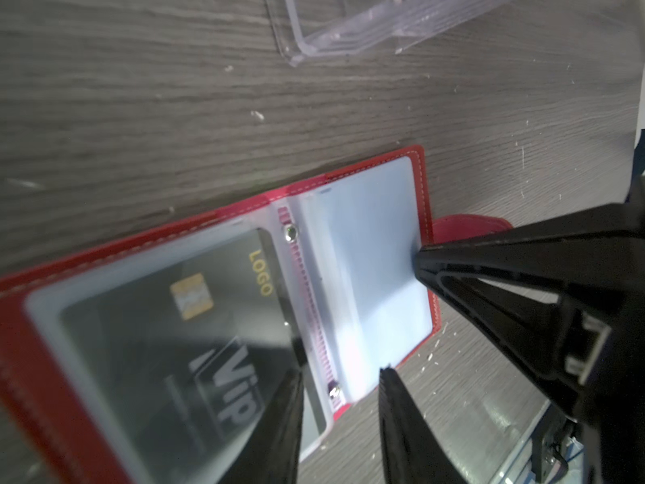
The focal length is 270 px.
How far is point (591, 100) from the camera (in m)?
0.28
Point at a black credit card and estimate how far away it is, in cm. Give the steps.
Pixel: (188, 343)
Edge pixels: (162, 269), (226, 444)
Span in pixels = √((226 − 162)² + (444 − 269)²) = 186 px
True span ≈ 6.1 cm
Distance from the camera = focal length × true span / span in pixels = 270 × 6.1 / 186 = 8.9 cm
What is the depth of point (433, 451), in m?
0.06
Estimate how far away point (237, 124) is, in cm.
8.9
